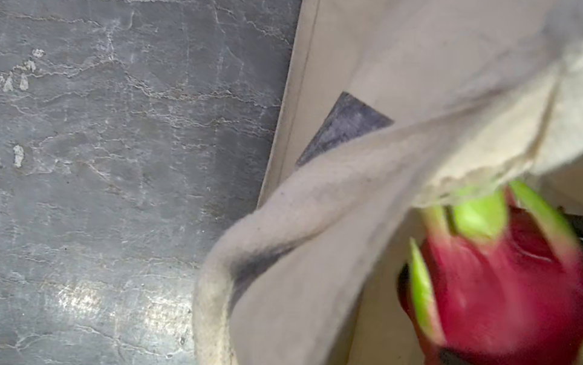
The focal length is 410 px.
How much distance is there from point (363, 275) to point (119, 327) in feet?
0.913

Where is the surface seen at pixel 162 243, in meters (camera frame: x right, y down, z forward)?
(-0.099, 0.043, 0.305)

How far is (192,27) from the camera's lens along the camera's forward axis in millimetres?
289

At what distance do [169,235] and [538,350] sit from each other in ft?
0.764

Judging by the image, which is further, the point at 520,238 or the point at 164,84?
the point at 164,84

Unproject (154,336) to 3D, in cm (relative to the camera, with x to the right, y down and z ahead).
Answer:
(-10.8, 11.2, 31.3)

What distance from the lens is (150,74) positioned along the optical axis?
286 mm

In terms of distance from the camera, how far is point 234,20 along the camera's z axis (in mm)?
296

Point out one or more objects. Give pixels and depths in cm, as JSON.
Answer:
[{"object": "single dragon fruit", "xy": [508, 296], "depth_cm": 18.0}]

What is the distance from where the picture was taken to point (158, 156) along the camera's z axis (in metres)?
0.295

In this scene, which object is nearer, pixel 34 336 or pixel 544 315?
pixel 544 315

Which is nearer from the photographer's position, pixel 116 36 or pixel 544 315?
pixel 544 315

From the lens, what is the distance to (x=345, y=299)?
0.276 feet

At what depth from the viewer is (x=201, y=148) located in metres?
0.302

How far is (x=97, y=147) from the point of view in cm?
28.3

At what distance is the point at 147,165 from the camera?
29.4 cm

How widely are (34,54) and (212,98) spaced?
126mm

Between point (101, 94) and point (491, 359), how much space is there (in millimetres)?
272
